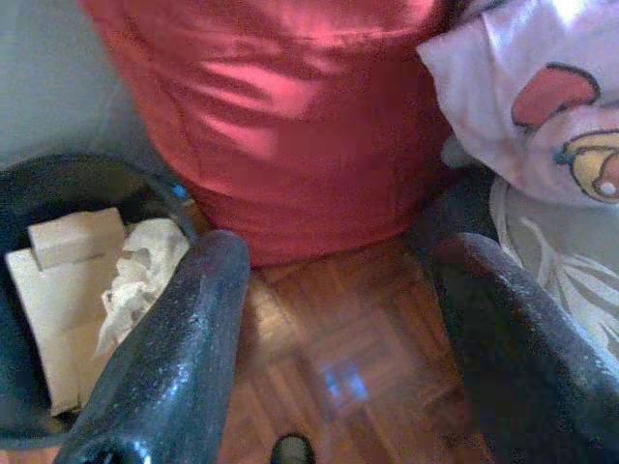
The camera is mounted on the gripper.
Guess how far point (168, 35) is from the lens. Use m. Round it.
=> 0.22 meters
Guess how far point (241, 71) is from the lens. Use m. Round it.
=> 0.26 meters
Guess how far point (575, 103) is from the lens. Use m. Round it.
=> 0.28 meters
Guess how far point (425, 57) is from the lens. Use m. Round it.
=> 0.30 meters
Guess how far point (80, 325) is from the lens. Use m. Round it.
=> 0.51 meters
